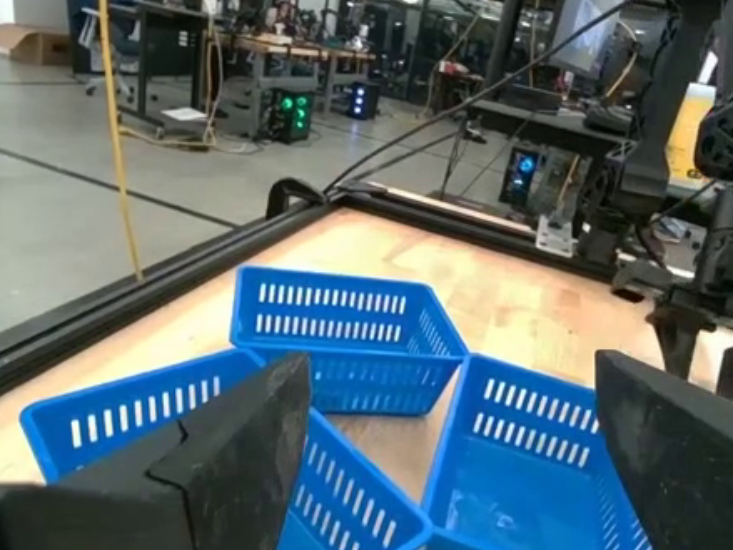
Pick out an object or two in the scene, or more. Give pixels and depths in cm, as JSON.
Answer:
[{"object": "blue trays", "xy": [343, 330], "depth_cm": 44.8}]

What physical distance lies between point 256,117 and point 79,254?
2.49m

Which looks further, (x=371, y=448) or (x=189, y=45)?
(x=189, y=45)

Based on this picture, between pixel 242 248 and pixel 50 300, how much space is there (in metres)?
1.76

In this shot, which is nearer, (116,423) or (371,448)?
(116,423)

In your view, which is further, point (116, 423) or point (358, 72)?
point (358, 72)

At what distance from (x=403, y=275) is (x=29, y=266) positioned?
2108mm

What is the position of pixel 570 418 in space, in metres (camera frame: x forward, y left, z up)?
(0.343, -0.132, -0.093)

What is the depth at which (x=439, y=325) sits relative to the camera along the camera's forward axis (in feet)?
1.32

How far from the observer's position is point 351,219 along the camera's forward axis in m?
0.76

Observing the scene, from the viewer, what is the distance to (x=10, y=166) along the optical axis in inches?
127.79

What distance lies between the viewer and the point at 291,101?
4533mm

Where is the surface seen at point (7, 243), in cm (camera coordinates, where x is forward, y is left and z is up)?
(236.1, 151.6, 13.4)

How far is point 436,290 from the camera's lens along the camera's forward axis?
594mm

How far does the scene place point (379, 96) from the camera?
15.191 feet

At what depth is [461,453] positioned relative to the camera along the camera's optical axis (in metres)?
0.35

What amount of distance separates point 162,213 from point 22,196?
682 millimetres

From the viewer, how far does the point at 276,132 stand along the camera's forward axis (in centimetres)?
471.0
